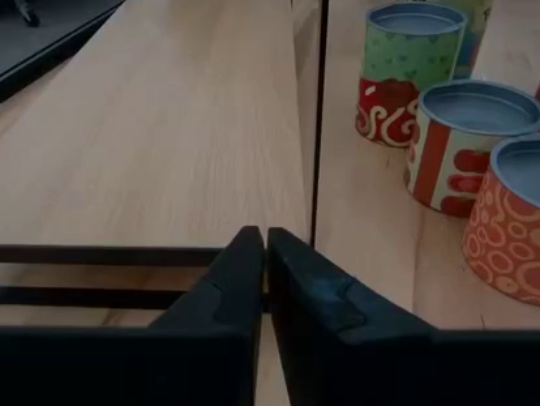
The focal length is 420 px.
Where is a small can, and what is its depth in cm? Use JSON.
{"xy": [405, 68], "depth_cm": 26.5}
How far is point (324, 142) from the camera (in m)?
0.320
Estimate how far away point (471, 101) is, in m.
0.254
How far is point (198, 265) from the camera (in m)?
0.193
